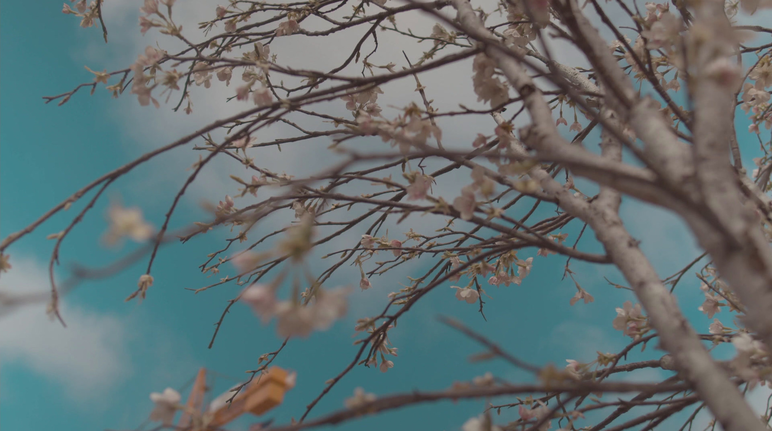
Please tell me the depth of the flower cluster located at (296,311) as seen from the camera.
That's 32.9 cm.

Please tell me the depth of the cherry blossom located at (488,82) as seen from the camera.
That's 56.9 cm.

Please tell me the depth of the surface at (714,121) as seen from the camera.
That's 37.5 cm.

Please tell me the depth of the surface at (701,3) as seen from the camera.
That's 40.4 cm.

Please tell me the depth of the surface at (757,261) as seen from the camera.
That's 35.6 cm.

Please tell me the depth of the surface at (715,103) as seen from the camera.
That's 37.6 cm.

